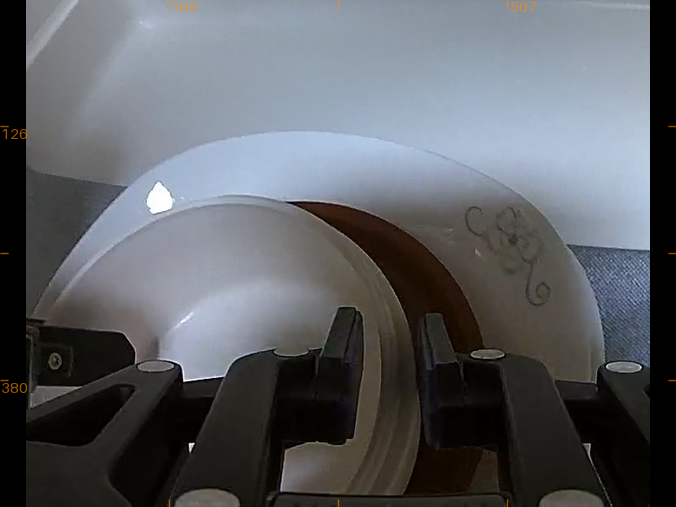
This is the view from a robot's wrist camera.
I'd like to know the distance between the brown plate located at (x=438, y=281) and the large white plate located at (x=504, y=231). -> Approx. 2.8 centimeters
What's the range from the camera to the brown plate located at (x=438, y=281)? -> Approx. 20.4 centimeters
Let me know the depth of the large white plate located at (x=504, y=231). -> Approx. 20.0 centimeters
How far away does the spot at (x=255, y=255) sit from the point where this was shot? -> Approx. 17.9 centimeters
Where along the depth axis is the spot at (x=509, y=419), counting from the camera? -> Approx. 7.8 centimeters
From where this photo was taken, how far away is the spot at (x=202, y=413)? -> Approx. 9.2 centimeters
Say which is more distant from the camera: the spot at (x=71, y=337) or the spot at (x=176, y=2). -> The spot at (x=176, y=2)
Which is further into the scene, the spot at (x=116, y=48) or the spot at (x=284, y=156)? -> The spot at (x=116, y=48)
